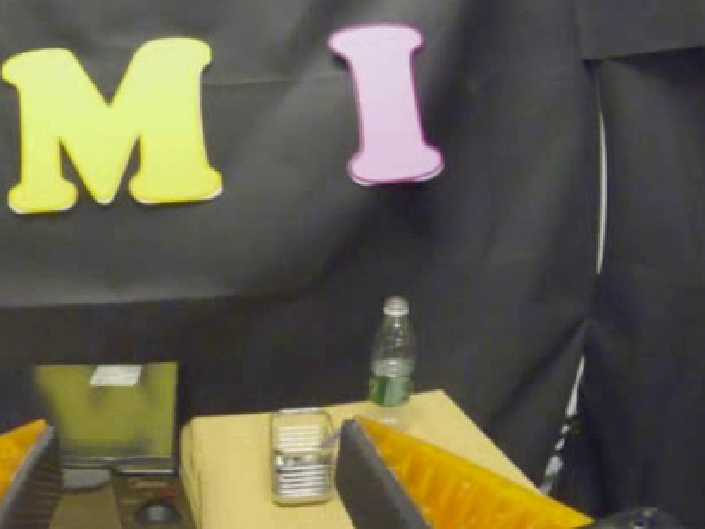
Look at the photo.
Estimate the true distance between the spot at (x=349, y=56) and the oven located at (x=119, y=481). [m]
Approx. 0.769 m.

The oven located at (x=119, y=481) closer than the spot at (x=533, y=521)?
No.

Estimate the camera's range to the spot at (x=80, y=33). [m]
Approx. 0.720 m.

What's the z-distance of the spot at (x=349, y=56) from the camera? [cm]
Approx. 84.6 cm.

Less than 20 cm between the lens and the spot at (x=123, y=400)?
No.

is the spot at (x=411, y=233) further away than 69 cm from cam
Yes.

